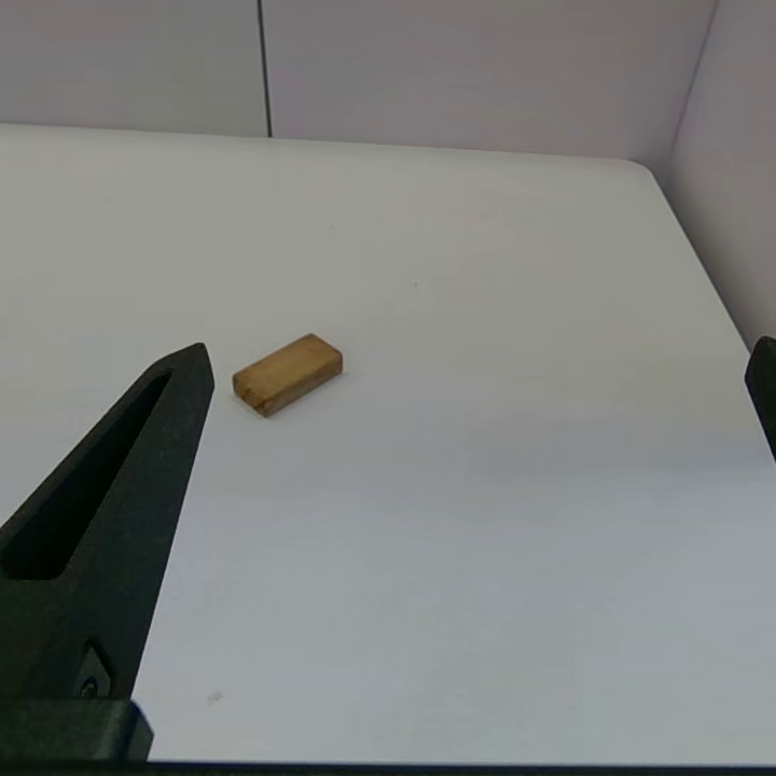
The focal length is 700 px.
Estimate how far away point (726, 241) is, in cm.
55.7
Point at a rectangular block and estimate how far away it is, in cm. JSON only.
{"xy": [279, 378], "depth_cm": 39.0}
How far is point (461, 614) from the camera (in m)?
0.296
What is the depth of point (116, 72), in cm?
63.7
